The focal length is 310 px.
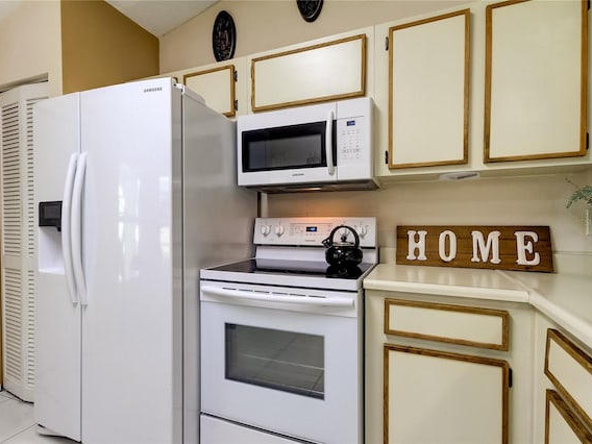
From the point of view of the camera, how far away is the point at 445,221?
1745 millimetres

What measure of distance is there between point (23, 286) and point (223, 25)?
2215 millimetres

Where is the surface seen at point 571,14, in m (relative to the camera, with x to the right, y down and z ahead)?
(1.06, -0.80, 1.23)

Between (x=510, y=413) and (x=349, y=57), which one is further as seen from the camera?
(x=349, y=57)

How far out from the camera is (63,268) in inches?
61.2

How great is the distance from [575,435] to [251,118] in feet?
5.63

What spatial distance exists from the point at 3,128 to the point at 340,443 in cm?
274

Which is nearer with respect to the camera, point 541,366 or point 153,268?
point 541,366

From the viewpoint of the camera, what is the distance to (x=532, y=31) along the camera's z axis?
4.25ft

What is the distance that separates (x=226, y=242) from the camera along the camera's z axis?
67.5 inches

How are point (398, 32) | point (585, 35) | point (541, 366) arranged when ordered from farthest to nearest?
point (398, 32), point (585, 35), point (541, 366)

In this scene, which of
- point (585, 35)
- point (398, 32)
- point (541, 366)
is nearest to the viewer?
point (541, 366)

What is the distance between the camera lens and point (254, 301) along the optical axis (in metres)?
1.38

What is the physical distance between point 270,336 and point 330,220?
2.50ft

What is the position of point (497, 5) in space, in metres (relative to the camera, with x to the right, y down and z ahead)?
(0.85, -0.91, 1.34)

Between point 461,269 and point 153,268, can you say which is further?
point 461,269

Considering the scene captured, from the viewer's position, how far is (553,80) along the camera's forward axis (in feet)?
4.15

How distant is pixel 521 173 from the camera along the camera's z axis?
1.54 metres

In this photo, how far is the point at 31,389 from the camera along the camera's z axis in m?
1.96

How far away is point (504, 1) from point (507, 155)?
64cm

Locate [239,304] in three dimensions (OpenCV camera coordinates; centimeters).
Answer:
(-26, 38, 142)

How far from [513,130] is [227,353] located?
1580 millimetres

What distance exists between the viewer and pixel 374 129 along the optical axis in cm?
156
